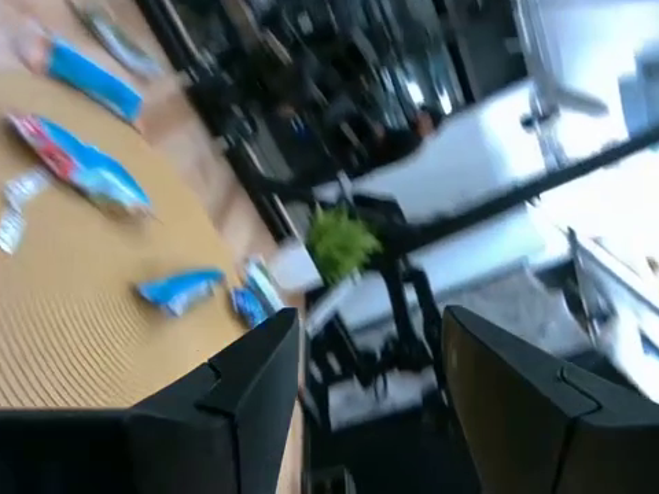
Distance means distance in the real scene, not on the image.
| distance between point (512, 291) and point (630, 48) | 1.61 m |
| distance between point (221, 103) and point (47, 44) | 0.34 m |
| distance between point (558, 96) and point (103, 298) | 3.18 m |
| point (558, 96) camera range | 2.85 m |
